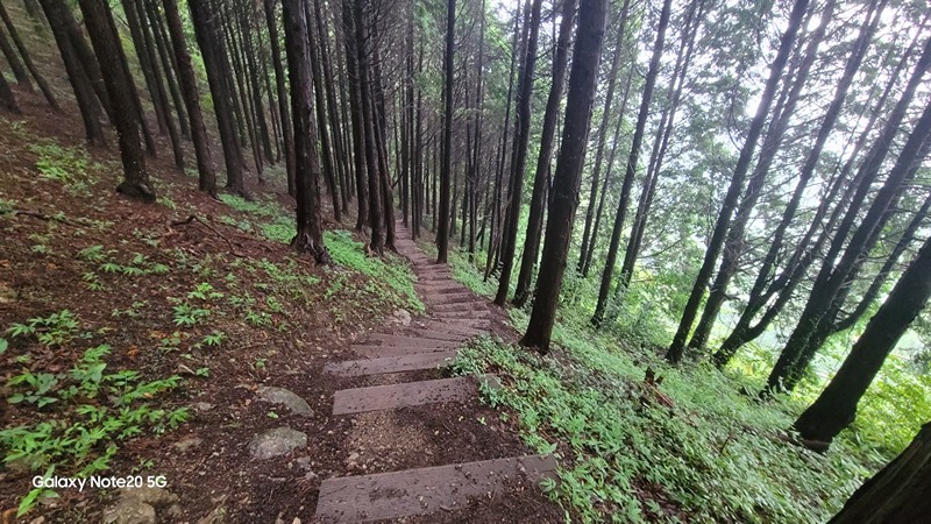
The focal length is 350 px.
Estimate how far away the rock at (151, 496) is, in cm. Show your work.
Edges: (119, 494), (177, 498)
True span ≈ 38.0 cm
Apparent span = √((177 - 119)² + (498 - 494)²) = 58 px
Distance = focal length × true span / apparent span = 350 × 38.0 / 58 = 229.3 cm
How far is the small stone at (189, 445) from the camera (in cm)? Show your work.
Edges: (172, 449), (201, 438)
True span ≈ 23.6 cm
Apparent span = √((201 - 172)² + (449 - 438)²) = 31 px
Distance = focal length × true span / apparent span = 350 × 23.6 / 31 = 266.5 cm
